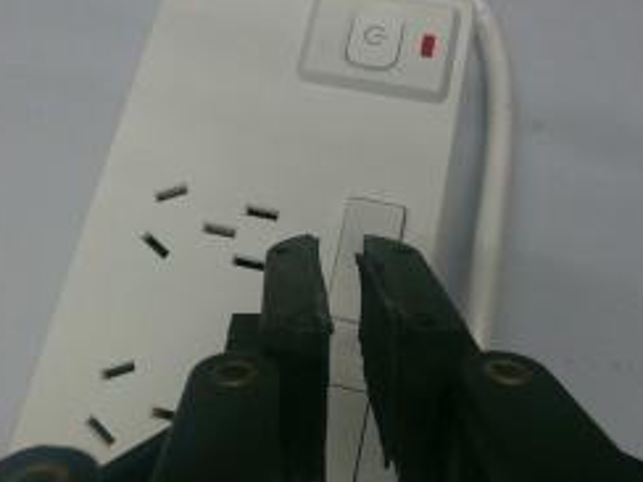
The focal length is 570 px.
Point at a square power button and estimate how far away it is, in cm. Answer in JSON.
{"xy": [380, 38], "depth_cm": 14.5}
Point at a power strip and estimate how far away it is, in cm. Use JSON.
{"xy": [288, 133], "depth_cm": 14.2}
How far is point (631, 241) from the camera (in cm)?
15.4
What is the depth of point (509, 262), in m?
0.155
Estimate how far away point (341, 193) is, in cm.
13.7
